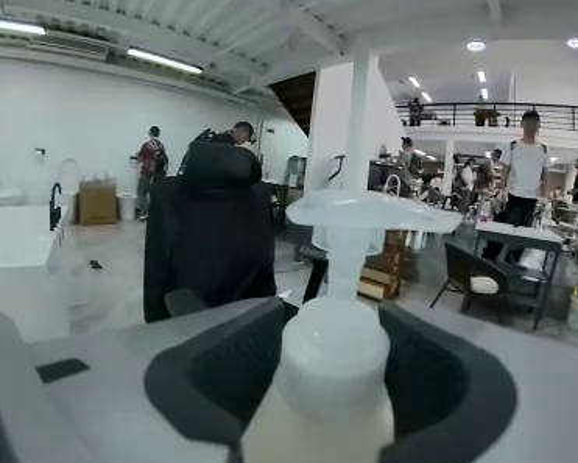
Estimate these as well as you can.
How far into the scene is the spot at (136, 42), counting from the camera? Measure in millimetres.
About 2779 millimetres
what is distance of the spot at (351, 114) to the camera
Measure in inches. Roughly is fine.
About 99 inches
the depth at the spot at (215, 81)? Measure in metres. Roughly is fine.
About 4.31 metres
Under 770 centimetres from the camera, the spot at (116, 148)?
Yes
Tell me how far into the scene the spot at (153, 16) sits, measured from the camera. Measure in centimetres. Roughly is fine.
About 216 centimetres
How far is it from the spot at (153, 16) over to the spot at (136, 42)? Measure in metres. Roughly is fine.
About 0.92 metres
